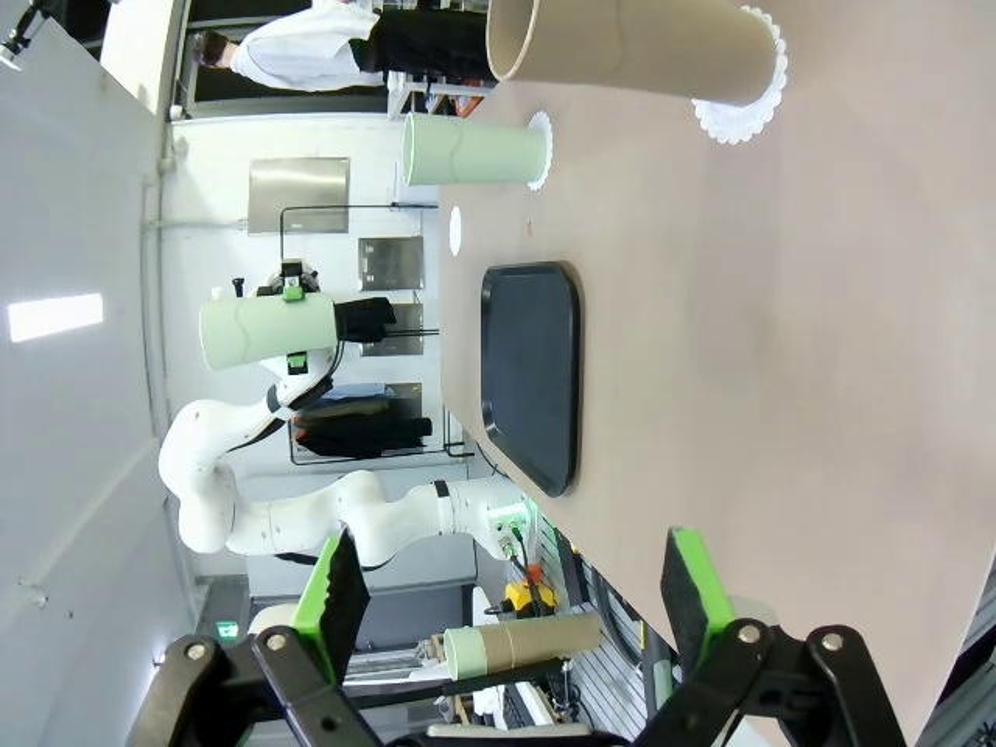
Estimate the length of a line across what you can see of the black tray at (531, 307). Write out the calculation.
Actual size ≈ 26.1 cm
Edges: (530, 265), (530, 476)
Size in the image = 476 − 265 = 211 px
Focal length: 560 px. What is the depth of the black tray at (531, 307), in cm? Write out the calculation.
Distance = focal length × actual size / size in the image = 560 × 26.1 / 211 = 69.3 cm
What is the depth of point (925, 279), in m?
0.20
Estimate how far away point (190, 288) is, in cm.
394.3
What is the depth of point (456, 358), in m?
1.11
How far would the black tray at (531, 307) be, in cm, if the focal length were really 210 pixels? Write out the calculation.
Distance = focal length × actual size / size in the image = 210 × 26.1 / 211 = 26.0 cm
